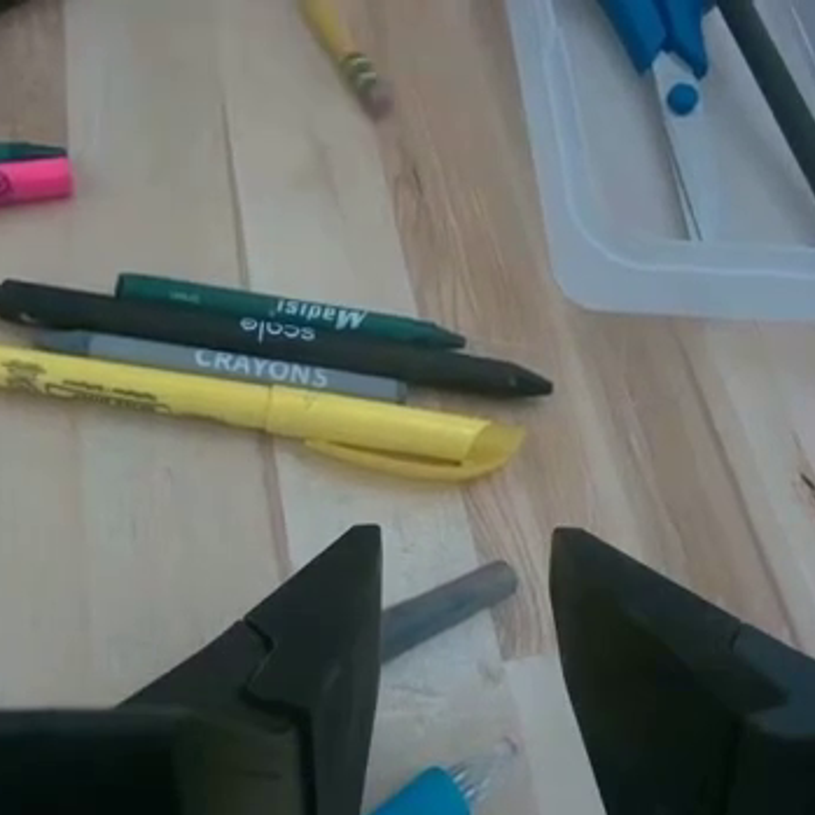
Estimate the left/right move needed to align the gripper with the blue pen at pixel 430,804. My estimate is 4 mm to the left.
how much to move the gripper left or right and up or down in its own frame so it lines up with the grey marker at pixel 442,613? Aligning the claw with the grey marker at pixel 442,613 in the gripper's frame takes 1 mm to the left and 43 mm down.
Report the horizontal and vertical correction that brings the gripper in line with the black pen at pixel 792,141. 119 mm to the right and 56 mm up, then it's aligned.
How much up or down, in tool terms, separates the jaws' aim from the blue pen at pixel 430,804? That's 65 mm down, gripper frame.
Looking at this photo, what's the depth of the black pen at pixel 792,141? Somewhere near 250 mm.
